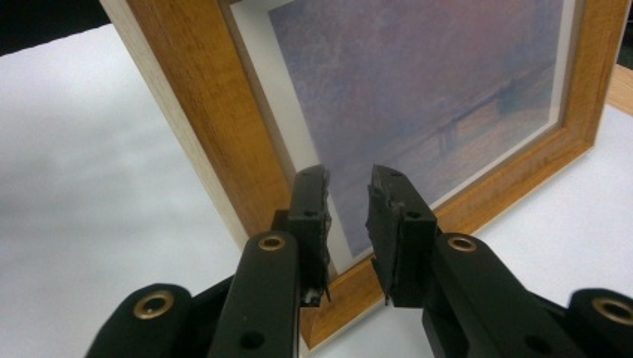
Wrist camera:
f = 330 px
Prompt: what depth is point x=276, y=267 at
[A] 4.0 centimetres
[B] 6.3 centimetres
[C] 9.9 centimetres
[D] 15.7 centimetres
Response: [B] 6.3 centimetres

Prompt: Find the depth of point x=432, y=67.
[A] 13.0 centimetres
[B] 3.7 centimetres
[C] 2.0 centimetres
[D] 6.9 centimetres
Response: [A] 13.0 centimetres

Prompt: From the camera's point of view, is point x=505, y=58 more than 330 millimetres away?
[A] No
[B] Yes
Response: [A] No

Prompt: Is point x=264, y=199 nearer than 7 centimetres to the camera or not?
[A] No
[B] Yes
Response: [A] No

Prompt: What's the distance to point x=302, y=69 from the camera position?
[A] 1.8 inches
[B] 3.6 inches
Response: [B] 3.6 inches

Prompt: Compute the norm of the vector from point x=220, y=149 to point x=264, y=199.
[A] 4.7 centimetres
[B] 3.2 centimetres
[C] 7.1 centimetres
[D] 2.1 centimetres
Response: [D] 2.1 centimetres

